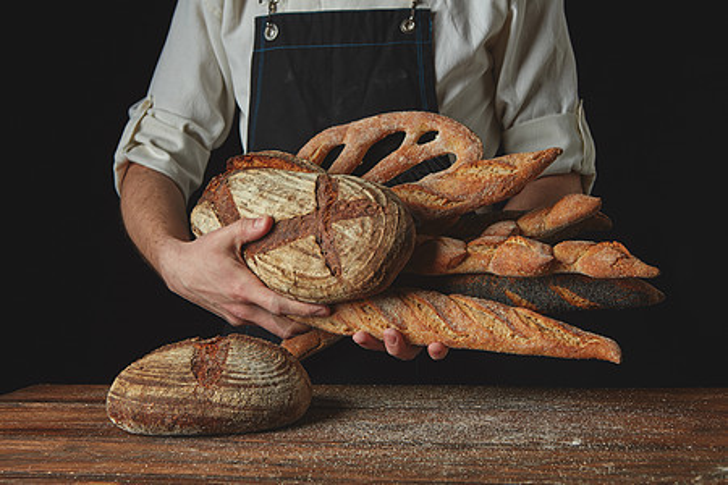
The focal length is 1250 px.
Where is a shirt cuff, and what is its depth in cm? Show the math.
Pixel: (160, 147)
Edge pixels: (125, 128), (204, 170)
Span in the image = √((204 − 125)² + (170 − 128)²) = 89 px
True span ≈ 11.8 cm
Distance from the camera = focal length × true span / span in the image = 1250 × 11.8 / 89 = 165.7 cm
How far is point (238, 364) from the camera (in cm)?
120.6
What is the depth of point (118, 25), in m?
2.121
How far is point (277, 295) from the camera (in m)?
1.270
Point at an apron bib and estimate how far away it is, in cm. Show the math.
Pixel: (337, 73)
Edge pixels: (251, 96), (431, 47)
Span in the image = √((431 − 251)² + (96 − 47)²) = 187 px
True span ≈ 22.7 cm
Distance from the camera = focal length × true span / span in the image = 1250 × 22.7 / 187 = 151.7 cm
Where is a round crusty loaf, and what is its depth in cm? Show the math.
Pixel: (313, 228)
Edge pixels: (203, 194), (406, 259)
Span in the image = √((406 − 203)² + (259 − 194)²) = 213 px
True span ≈ 20.9 cm
Distance from the camera = focal length × true span / span in the image = 1250 × 20.9 / 213 = 122.7 cm
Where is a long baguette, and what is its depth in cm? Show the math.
Pixel: (466, 325)
Edge pixels: (295, 319), (618, 348)
Span in the image = √((618 − 295)² + (348 − 319)²) = 324 px
True span ≈ 32.4 cm
Distance from the camera = focal length × true span / span in the image = 1250 × 32.4 / 324 = 125.0 cm
